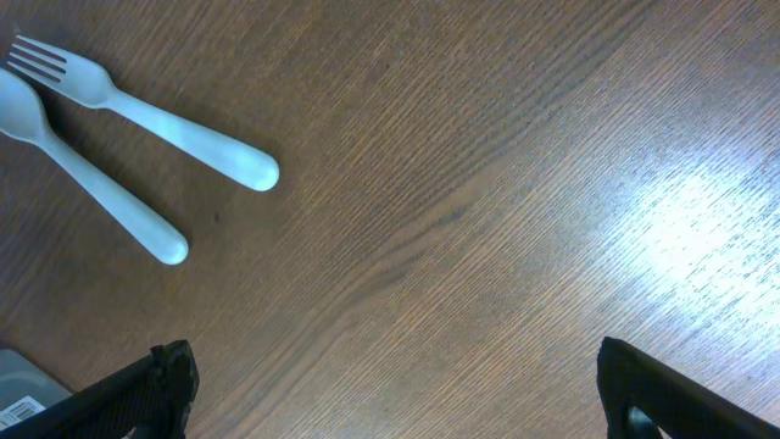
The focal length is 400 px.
[request] If the fork at x=82, y=83 slid sideways at a constant speed, which way, right or left, would get it out of the photo later?
A: left B: right
[reply] B
[request] In photo terms, if a rope tied to the fork at x=82, y=83 is pulled rightwards, does the fork at x=82, y=83 move toward the centre or away from the centre?
A: toward the centre B: away from the centre
[reply] A
